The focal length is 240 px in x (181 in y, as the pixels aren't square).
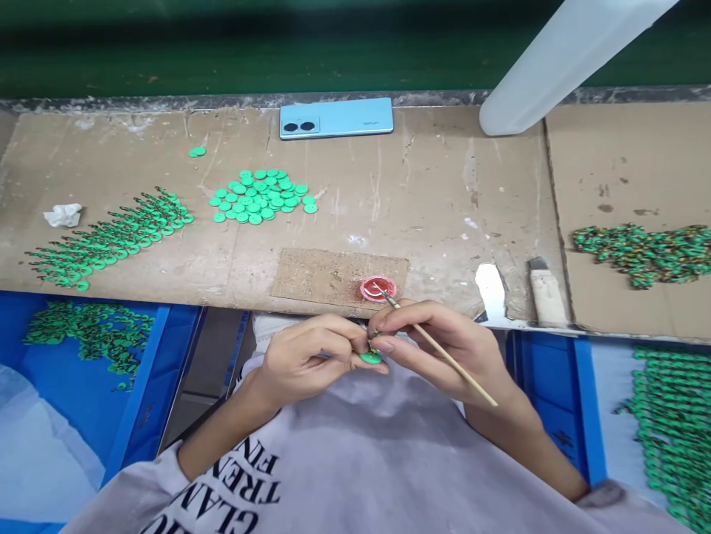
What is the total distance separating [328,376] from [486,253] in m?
0.27

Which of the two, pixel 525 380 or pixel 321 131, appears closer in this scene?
pixel 321 131

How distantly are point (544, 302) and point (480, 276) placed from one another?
0.07 m

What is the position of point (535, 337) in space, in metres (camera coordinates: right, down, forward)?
(0.332, 0.179, 0.535)

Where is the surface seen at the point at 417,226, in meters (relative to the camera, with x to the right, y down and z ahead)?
(0.076, -0.069, 0.329)

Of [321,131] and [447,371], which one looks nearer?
[447,371]

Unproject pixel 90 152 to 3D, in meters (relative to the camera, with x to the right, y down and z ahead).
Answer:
(-0.418, -0.242, 0.291)

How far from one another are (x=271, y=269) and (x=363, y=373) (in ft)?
0.78

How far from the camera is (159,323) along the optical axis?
35.0 cm

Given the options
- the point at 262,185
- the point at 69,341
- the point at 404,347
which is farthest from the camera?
the point at 69,341

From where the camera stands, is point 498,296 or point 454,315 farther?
point 498,296

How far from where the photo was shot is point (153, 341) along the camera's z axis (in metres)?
0.34

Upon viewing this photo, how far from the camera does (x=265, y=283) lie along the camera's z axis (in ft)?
0.94

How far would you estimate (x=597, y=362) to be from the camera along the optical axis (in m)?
0.45

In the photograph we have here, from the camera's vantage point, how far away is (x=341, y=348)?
0.17 metres

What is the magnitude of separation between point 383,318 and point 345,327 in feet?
0.10

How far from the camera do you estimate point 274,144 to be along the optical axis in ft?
1.08

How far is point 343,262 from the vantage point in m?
0.30

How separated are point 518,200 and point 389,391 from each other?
37.3 centimetres

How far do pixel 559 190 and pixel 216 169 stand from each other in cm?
45.9

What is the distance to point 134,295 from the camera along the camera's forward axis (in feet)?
0.85

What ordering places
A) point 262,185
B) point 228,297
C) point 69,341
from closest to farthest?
point 228,297
point 262,185
point 69,341

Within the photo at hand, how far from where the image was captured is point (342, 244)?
0.31 meters
